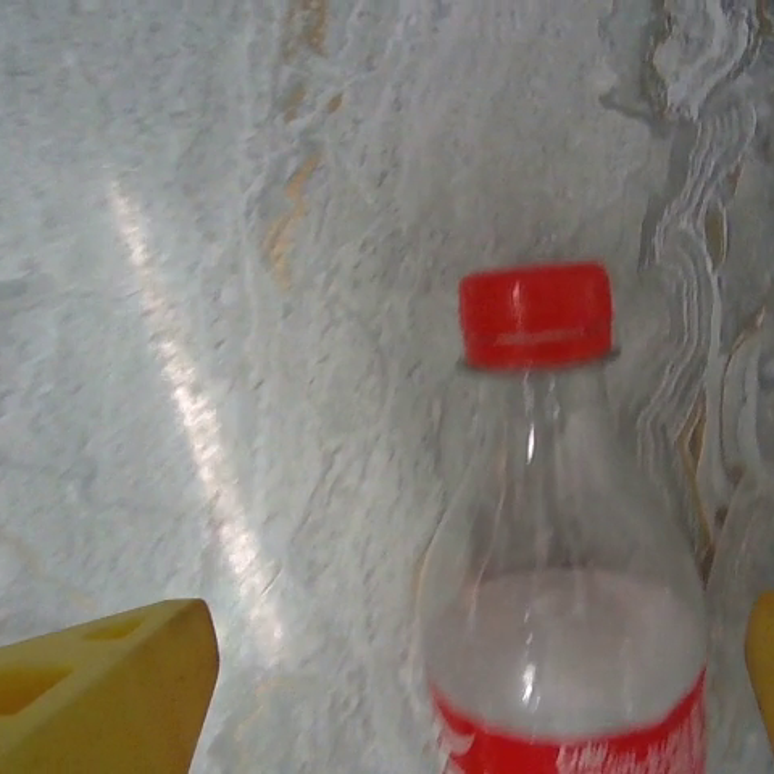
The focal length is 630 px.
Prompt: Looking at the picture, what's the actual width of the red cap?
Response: 1.8 cm

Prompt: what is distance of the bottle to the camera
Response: 11.2 cm

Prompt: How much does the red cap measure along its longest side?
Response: 2.8 cm

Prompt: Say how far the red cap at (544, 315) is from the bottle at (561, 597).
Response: 5.0 cm

